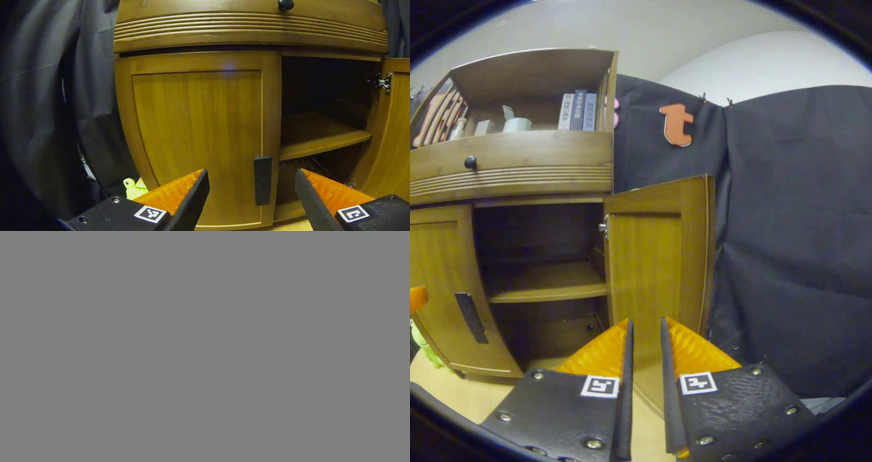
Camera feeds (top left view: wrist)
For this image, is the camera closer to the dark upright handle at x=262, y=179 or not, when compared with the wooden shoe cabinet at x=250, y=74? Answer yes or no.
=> no
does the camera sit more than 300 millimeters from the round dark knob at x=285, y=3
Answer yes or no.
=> no
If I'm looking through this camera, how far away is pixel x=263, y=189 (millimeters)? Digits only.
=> 311
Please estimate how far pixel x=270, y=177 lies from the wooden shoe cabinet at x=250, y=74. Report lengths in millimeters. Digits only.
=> 220
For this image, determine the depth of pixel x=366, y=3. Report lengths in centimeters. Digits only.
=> 16.3
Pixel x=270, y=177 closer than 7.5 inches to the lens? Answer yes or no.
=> no
